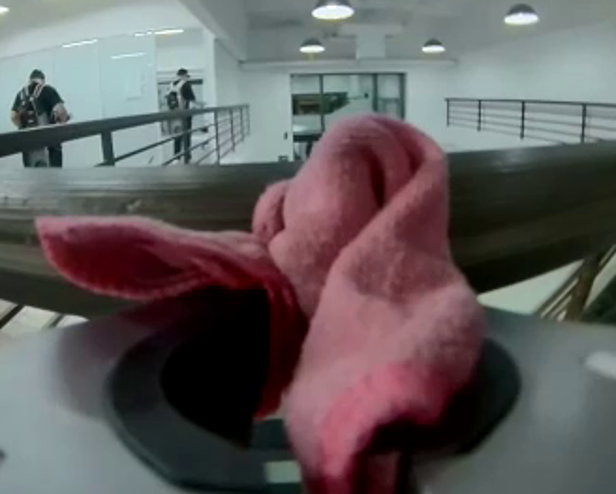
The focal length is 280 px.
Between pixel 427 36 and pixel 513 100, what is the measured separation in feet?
10.044

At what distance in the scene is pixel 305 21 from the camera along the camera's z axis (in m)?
5.406

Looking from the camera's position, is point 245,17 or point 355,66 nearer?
point 245,17

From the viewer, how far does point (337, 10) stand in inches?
98.91

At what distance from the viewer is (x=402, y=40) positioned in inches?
233.52

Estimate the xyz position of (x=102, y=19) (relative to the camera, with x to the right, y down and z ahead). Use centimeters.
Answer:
(-364.2, -354.7, 303.7)

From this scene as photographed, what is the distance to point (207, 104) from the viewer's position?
386.0cm

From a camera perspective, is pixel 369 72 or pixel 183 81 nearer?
pixel 183 81

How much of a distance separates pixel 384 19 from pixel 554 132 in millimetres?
4636

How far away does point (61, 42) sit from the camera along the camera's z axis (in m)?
3.075

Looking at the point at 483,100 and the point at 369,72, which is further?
the point at 369,72

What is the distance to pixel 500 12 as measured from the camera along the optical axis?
386.6cm

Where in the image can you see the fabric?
[370, 277]

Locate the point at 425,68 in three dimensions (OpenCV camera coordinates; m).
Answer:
(3.497, -4.833, 6.577)

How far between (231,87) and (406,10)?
462.6 centimetres

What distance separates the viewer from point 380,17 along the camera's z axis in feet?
16.799

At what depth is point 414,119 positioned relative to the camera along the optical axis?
288.12 inches

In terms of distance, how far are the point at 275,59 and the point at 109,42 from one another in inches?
162.88
